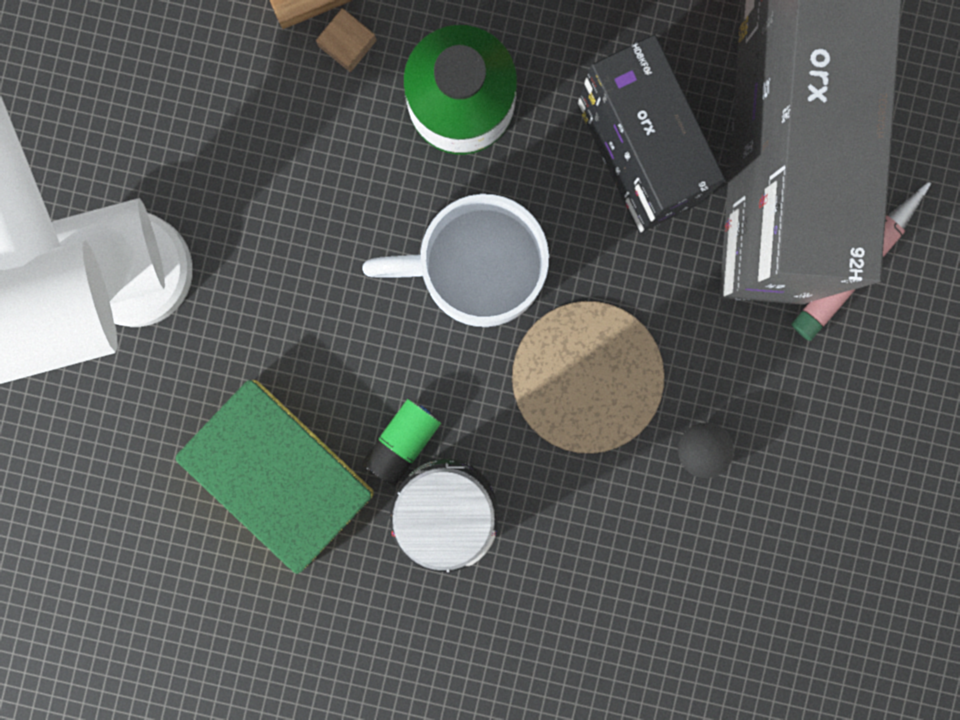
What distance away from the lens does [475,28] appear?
55.04 inches

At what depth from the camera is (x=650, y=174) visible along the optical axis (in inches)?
51.57

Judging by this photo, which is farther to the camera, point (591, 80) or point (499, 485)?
point (499, 485)

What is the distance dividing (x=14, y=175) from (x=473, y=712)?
0.539 metres

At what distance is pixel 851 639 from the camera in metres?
1.491

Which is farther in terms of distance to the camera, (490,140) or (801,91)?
(490,140)

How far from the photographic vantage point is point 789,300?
1460 millimetres

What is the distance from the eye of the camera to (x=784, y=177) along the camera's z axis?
3.954ft

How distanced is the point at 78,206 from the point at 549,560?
376 mm

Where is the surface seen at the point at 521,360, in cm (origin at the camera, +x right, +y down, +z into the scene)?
(2.6, 0.0, 149.0)

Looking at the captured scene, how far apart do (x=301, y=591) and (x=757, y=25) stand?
17.92 inches

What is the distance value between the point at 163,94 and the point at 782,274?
0.477 m

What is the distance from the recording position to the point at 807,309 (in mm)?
1482

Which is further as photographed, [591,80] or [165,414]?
[165,414]

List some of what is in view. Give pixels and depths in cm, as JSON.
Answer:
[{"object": "coaster", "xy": [588, 377], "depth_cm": 149.0}, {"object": "ball", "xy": [706, 450], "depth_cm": 145.8}]

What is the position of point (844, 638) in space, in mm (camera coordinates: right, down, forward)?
(232, 177, 1491)

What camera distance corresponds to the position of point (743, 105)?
4.715 ft

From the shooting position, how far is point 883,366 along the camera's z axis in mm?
1494
